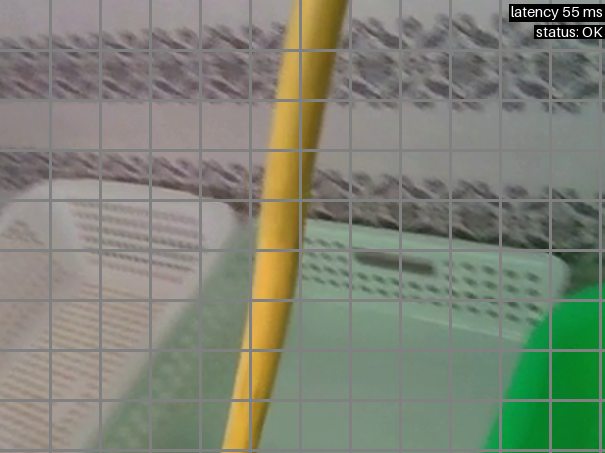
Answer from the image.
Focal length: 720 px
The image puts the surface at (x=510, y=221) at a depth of 56 centimetres.
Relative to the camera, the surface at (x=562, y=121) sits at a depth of 48 centimetres.
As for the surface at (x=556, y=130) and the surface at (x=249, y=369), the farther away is the surface at (x=556, y=130).
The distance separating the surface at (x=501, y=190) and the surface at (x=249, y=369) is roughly 50 centimetres.
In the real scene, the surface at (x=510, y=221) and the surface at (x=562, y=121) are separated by 10 centimetres, point to point.
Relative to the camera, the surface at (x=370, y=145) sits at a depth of 56 centimetres.
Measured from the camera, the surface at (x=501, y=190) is 54 centimetres away.
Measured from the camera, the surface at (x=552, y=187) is 52 centimetres away.
